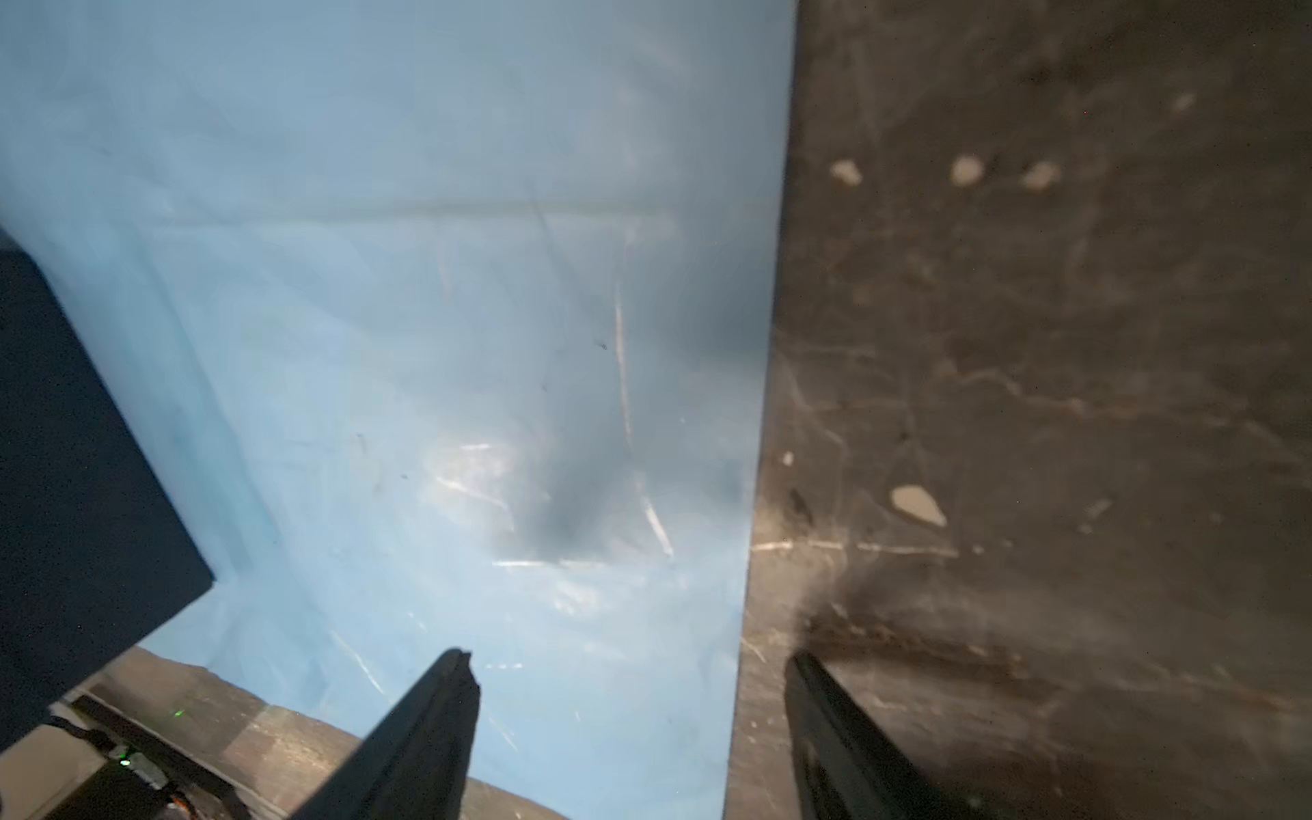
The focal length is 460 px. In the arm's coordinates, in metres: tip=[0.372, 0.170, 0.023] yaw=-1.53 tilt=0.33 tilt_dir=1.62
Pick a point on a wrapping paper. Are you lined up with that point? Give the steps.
Wrapping paper: at (461, 320)
Spot straight below the gripper: (658, 613)
Error right in the picture ≈ -0.039 m
Error up in the picture ≈ 0.063 m
Picture right, in the arm's axes = (cos(yaw), sin(yaw)) = (cos(-1.53), sin(-1.53)) = (0.041, -0.999)
Picture up, in the arm's axes = (-sin(yaw), cos(yaw)) = (0.999, 0.041)
Move = error right × picture right + error up × picture up = -0.039 × (0.041, -0.999) + 0.063 × (0.999, 0.041) = (0.061, 0.042) m
New position = tip + move = (0.372, 0.170) + (0.061, 0.042) = (0.433, 0.212) m
Distance to move = √(0.061² + 0.042²) = 0.074 m
Lined up (within 0.02 m)? 0.074 ≥ 0.02, so no
